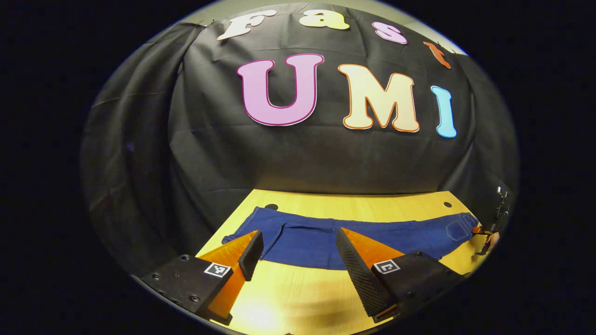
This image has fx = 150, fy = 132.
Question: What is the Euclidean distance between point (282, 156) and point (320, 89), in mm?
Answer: roughly 330mm

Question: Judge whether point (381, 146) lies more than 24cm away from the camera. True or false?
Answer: true

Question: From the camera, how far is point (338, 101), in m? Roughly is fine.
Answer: Around 0.46m.

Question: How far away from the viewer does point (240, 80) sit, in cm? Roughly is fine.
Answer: I'd estimate 46cm.

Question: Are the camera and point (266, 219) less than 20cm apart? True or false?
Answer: false

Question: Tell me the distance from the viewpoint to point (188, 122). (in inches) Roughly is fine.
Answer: It's 21in away.

